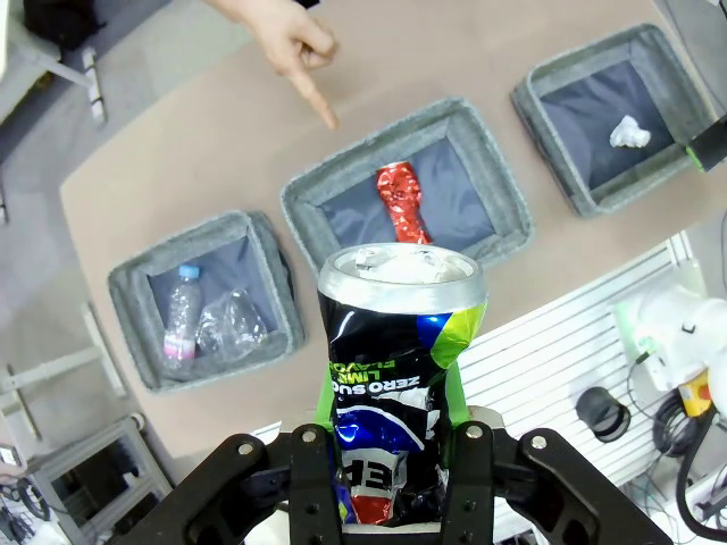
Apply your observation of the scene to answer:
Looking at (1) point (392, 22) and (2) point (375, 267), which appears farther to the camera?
(1) point (392, 22)

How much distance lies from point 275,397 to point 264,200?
0.319 metres

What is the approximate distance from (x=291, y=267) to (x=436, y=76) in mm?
370

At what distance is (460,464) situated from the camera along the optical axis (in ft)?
0.306

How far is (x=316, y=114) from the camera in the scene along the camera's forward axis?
598 mm

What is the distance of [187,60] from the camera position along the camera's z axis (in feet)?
4.972

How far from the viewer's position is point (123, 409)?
5.464 feet

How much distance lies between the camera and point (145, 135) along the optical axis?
63.3cm

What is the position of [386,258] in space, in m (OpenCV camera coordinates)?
(0.005, -0.006, 0.121)

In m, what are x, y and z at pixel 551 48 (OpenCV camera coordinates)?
(0.292, -0.371, 0.545)

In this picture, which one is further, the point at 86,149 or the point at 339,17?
the point at 86,149

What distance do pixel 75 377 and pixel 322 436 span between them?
2.237m

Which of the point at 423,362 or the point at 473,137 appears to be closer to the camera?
the point at 423,362

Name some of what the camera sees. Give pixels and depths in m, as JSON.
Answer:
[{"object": "crushed black can", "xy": [393, 387], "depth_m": 0.109}]

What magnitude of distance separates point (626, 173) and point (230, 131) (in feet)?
2.088

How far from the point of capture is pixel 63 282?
169.0cm

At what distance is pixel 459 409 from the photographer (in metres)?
0.114

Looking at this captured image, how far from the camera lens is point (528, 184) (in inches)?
22.50
